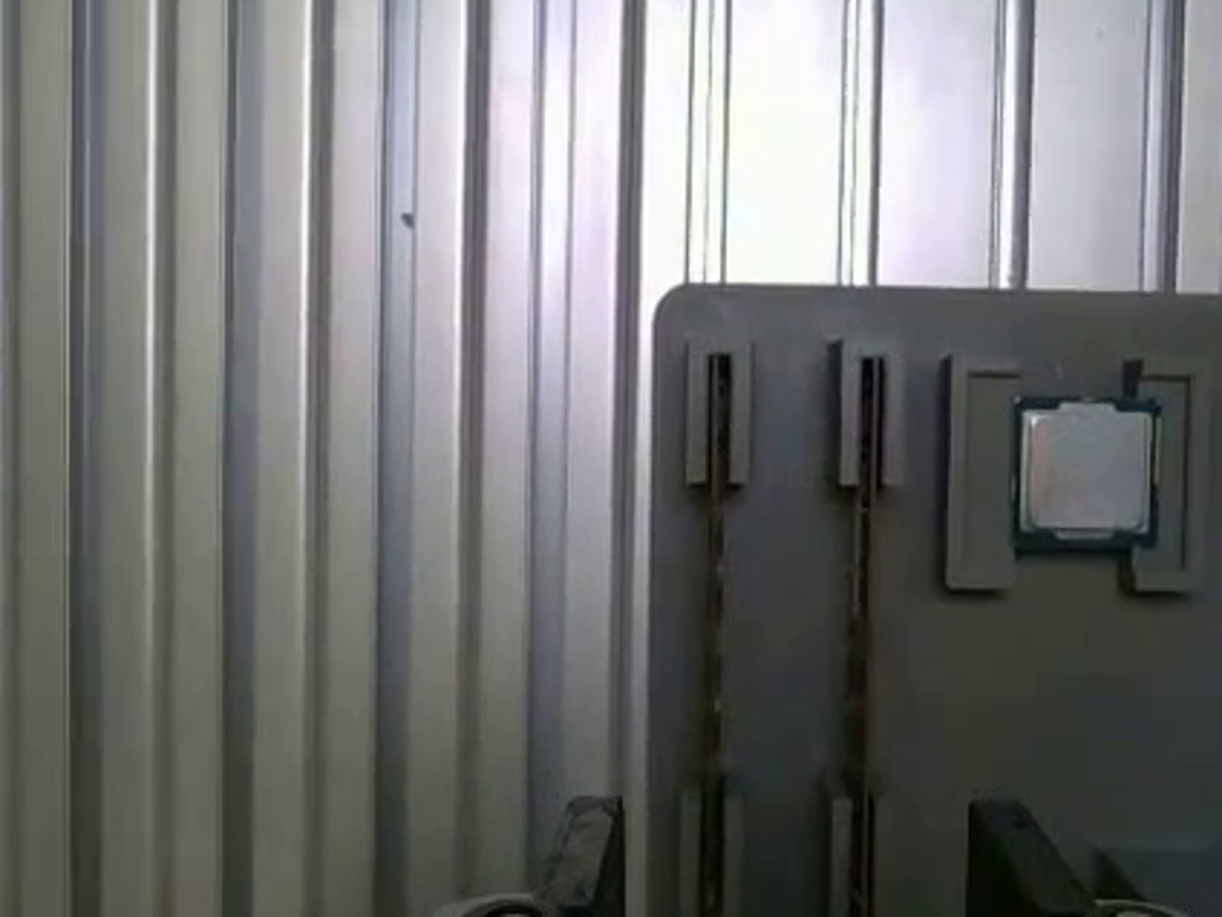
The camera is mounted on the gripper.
<question>Compared to 21mm, is the square processor @ x=1082, y=485 wider? Answer yes or no.</question>
<answer>yes</answer>
<question>Tell me the distance from the viewpoint to the square processor @ x=1082, y=485.</question>
<answer>about 276mm</answer>
